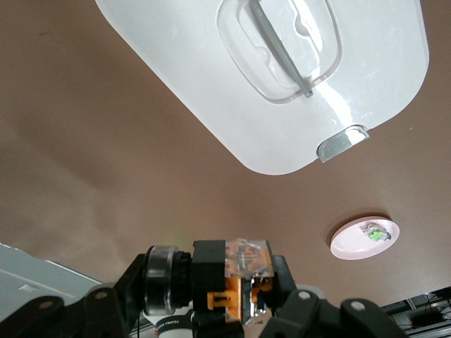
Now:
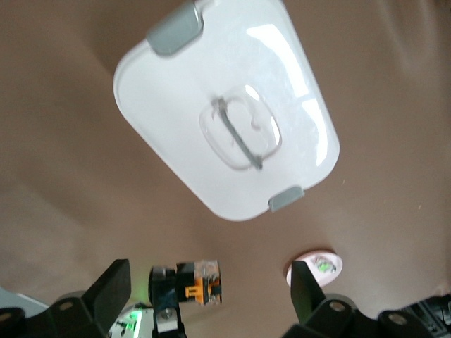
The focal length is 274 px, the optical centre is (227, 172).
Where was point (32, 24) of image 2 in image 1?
out of view
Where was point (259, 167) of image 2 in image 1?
[306, 97]
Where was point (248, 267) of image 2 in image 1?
[286, 234]
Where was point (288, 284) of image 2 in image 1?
[332, 253]
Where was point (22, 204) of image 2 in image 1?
[28, 165]
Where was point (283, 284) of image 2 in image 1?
[326, 254]
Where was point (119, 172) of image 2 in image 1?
[129, 123]
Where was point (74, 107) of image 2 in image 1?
[63, 37]
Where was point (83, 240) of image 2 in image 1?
[100, 205]
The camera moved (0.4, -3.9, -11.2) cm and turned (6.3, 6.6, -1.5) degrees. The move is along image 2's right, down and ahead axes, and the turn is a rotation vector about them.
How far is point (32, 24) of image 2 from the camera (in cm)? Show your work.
In image 1: out of view, so can't triangulate
Depth by eye ~ 40.6 cm
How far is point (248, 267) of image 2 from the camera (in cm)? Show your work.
In image 1: (286, 234)
Lens distortion: small
Corrected for the turn = (286, 234) rotated by (-6.3, -6.6, 1.5) degrees = (253, 266)
Shift in x = 253 - 248 = 5 px, too small to triangulate
Depth by eye ~ 81.9 cm
